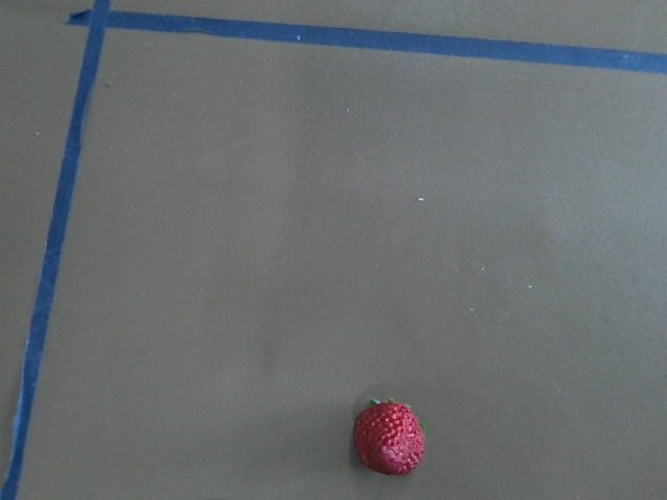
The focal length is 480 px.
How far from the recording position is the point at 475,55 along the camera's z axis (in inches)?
9.62

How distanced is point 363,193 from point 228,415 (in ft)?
0.425

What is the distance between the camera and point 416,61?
0.247 m

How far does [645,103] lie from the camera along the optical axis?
0.234 m

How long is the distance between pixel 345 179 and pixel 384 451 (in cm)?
12.8

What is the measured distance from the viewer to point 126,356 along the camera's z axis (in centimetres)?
24.7

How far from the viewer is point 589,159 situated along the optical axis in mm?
235

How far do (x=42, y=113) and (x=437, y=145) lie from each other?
0.702 feet

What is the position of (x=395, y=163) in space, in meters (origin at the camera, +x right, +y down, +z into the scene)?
(0.031, -0.043, 0.243)

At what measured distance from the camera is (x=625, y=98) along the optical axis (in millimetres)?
236

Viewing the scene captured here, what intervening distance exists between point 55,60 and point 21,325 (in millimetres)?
145

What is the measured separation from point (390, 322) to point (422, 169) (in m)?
0.078

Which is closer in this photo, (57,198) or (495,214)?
(495,214)

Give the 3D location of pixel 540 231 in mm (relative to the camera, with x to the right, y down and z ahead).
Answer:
(100, -8, 234)

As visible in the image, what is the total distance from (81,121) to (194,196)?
0.252 feet

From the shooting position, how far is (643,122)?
23.4 centimetres

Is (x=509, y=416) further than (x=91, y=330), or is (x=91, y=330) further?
(x=91, y=330)

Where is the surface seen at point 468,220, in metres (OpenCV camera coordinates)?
(0.066, -0.014, 0.237)

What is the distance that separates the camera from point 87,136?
0.260 meters

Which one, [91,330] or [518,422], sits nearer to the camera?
[518,422]

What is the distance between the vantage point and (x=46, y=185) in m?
0.259
